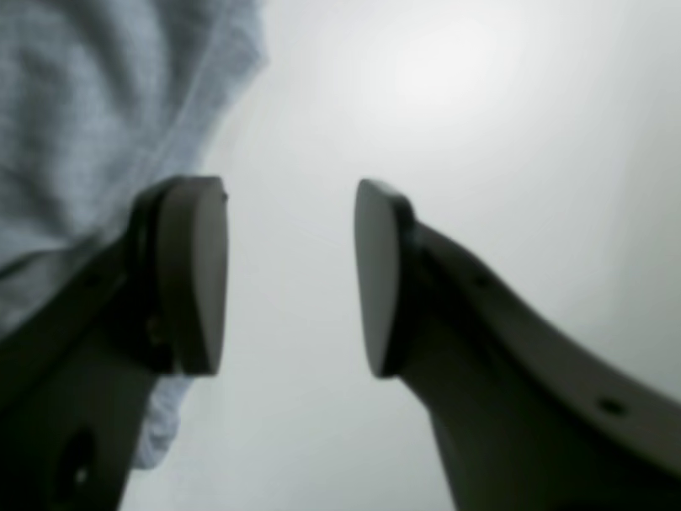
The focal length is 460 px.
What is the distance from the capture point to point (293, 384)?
0.760 ft

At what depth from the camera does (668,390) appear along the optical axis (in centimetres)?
32.4

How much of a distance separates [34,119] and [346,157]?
138 mm

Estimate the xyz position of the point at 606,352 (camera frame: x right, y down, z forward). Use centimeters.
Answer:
(16.3, 6.0, 30.5)

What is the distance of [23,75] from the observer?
16.8 cm

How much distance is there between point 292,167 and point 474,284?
0.503 ft

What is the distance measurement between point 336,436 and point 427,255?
18.1cm

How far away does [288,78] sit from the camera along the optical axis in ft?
0.702

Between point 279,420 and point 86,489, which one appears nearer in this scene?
point 86,489

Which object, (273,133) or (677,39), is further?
(677,39)

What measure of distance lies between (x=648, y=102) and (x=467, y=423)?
309mm

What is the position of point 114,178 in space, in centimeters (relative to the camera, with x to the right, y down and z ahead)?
(-9.5, -3.2, 18.3)

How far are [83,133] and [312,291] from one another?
0.125 m

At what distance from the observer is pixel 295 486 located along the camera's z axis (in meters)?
0.238

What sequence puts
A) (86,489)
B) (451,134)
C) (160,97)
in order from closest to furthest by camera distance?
(86,489), (160,97), (451,134)

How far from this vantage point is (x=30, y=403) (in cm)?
5.5

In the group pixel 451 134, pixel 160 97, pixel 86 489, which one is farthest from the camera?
pixel 451 134

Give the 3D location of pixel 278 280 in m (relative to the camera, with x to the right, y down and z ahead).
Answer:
(-0.031, 0.012, 0.223)

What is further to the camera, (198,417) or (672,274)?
(672,274)

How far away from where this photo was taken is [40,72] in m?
0.171

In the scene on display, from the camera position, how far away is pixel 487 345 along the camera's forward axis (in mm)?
71

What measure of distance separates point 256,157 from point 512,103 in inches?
5.90

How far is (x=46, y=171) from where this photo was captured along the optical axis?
172 millimetres
